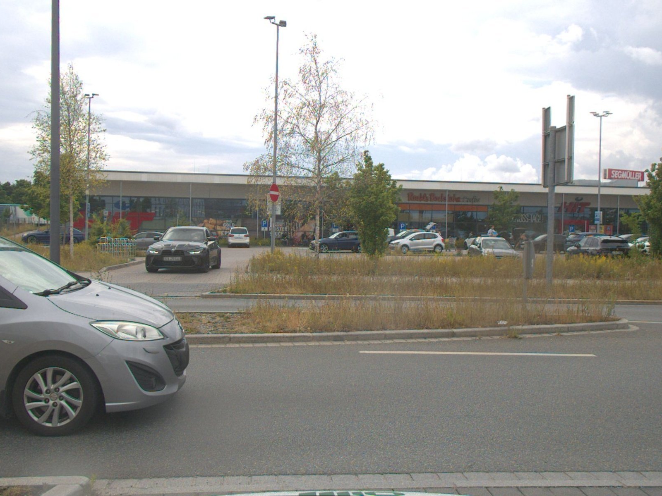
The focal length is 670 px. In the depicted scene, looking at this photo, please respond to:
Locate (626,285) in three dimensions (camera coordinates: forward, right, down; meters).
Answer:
(17.80, 7.79, 0.95)

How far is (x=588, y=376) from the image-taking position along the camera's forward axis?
736 centimetres

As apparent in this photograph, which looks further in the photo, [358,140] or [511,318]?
[358,140]

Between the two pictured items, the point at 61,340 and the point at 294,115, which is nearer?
the point at 61,340

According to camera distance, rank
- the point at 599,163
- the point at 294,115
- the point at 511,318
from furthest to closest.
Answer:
1. the point at 599,163
2. the point at 294,115
3. the point at 511,318

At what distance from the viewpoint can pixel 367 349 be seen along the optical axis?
28.3 feet

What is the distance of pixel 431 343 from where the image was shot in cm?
905

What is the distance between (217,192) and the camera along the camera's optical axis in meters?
67.9

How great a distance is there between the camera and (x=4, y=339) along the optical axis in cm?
494

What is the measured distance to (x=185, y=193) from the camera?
6722 cm

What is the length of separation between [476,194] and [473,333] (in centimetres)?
6536

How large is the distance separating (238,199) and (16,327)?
210 feet

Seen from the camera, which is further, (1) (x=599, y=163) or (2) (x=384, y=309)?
(1) (x=599, y=163)

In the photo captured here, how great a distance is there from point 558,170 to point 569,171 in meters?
0.85

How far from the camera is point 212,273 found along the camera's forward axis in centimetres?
2056

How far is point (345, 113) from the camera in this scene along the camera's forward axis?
23890mm

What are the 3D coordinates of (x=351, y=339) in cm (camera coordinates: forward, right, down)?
(913, 28, 119)

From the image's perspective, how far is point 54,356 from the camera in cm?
499

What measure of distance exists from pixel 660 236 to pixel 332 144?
53.2 ft

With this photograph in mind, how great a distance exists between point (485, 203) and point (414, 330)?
66.2 meters

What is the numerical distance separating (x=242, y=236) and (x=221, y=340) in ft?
159

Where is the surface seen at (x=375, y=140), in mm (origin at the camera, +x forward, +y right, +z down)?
(24286, 1594, -3720)

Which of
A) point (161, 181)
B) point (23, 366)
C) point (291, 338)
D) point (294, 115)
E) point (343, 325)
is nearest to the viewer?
point (23, 366)
